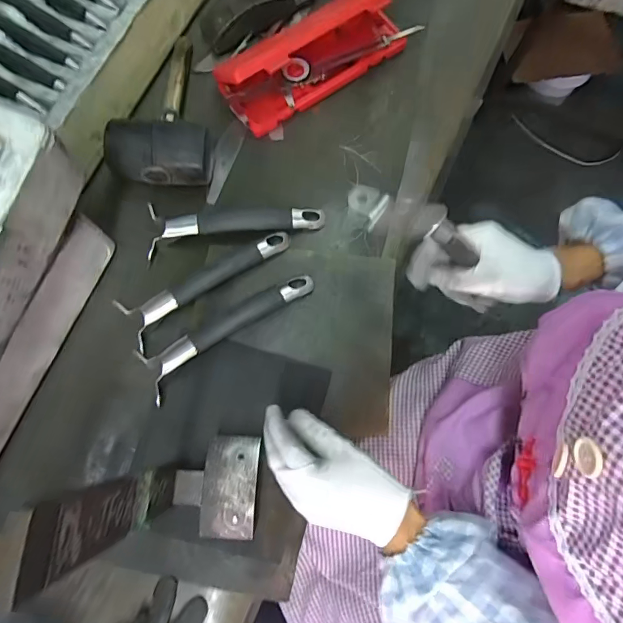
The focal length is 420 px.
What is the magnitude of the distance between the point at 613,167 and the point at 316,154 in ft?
4.778

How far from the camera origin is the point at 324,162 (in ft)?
1.806

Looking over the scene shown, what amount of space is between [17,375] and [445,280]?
0.429 m

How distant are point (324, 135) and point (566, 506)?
1.593 feet

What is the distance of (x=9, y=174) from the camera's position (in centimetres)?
30.7

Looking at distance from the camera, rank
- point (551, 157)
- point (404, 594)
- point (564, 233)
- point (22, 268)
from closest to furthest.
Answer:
1. point (404, 594)
2. point (22, 268)
3. point (564, 233)
4. point (551, 157)

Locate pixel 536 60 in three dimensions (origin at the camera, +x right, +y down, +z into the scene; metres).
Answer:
(0.719, -0.804, 1.342)

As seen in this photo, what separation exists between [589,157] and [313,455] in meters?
1.665

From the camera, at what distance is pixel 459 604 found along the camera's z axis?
306 millimetres

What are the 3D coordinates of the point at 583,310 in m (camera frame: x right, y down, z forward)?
(0.185, -0.001, 0.285)

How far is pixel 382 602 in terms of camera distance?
322 mm

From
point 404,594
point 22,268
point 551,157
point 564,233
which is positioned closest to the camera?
point 404,594

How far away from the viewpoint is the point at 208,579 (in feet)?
1.380

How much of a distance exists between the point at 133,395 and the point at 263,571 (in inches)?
9.13

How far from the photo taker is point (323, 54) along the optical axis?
0.557 metres

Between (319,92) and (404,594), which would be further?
(319,92)

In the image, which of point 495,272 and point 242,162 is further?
point 242,162

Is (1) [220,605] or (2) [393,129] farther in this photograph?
(2) [393,129]

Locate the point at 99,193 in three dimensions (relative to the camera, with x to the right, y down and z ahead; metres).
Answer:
(-0.256, -0.142, 0.505)

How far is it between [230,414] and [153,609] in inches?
7.74

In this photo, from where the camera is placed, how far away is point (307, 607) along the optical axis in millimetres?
522

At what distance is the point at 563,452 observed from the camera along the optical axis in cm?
22.8

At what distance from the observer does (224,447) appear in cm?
40.8
